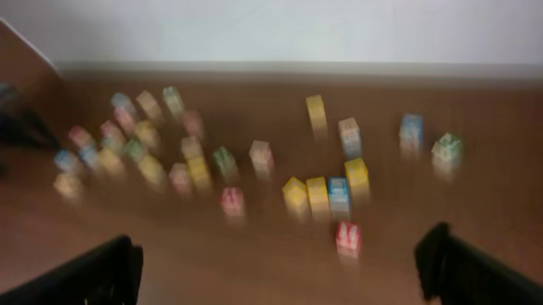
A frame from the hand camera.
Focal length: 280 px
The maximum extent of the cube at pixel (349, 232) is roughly 5.0 cm.
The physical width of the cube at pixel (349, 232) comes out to 3.5 cm.
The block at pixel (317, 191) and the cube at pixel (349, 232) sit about 8.1 cm from each other.
